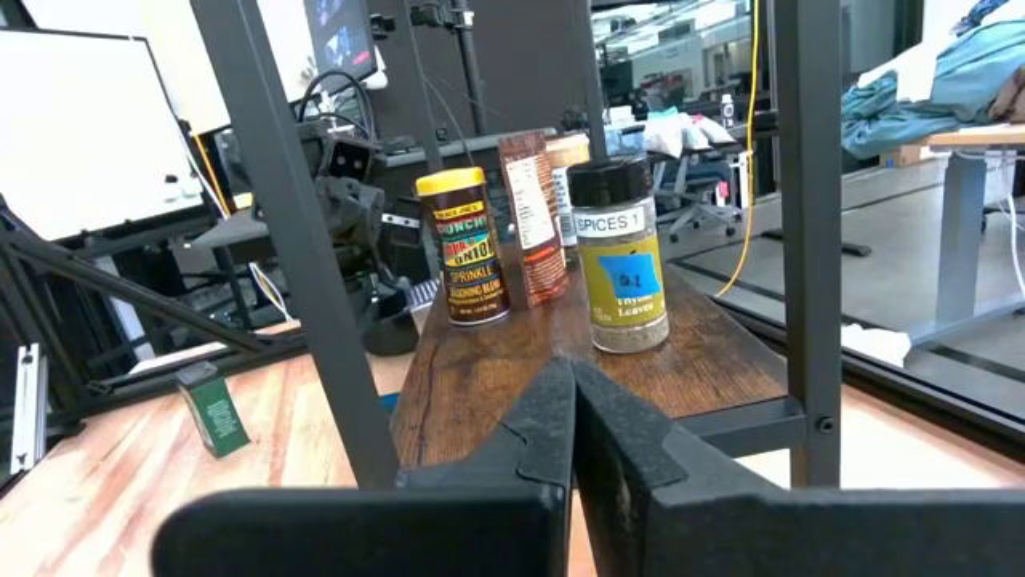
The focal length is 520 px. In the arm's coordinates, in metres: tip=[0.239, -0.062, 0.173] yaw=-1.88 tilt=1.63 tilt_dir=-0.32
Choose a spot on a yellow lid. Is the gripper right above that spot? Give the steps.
Yellow lid: at (457, 178)
Going straight down, the gripper lands: below the image
Gap right in the image ≈ -0.051 m
Gap up in the image ≈ 0.254 m
Image right, in the arm's axes = (cos(yaw), sin(yaw)) = (cos(-1.88), sin(-1.88)) = (-0.304, -0.953)
Image up, in the arm's axes = (-sin(yaw), cos(yaw)) = (0.953, -0.304)
Move = gap right × image right + gap up × image up = -0.051 × (-0.304, -0.953) + 0.254 × (0.953, -0.304) = (0.258, -0.029) m
New position = tip + move = (0.239, -0.062) + (0.258, -0.029) = (0.497, -0.091) m
Length of the move = √(0.258² + (-0.029)²) = 0.260 m
Lined up (within 0.02 m)? 0.260 ≥ 0.02, so no
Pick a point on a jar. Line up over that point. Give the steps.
Jar: at (610, 183)
Going straight down, the gripper lands: below the image
Gap right in the image ≈ 0.036 m
Gap up in the image ≈ 0.154 m
Image right, in the arm's axes = (cos(yaw), sin(yaw)) = (cos(-1.88), sin(-1.88)) = (-0.304, -0.953)
Image up, in the arm's axes = (-sin(yaw), cos(yaw)) = (0.953, -0.304)
Move = gap right × image right + gap up × image up = 0.036 × (-0.304, -0.953) + 0.154 × (0.953, -0.304) = (0.136, -0.081) m
New position = tip + move = (0.239, -0.062) + (0.136, -0.081) = (0.375, -0.143) m
Length of the move = √(0.136² + (-0.081)²) = 0.158 m
Lined up before the move (within 0.02 m)? 0.158 ≥ 0.02, so no
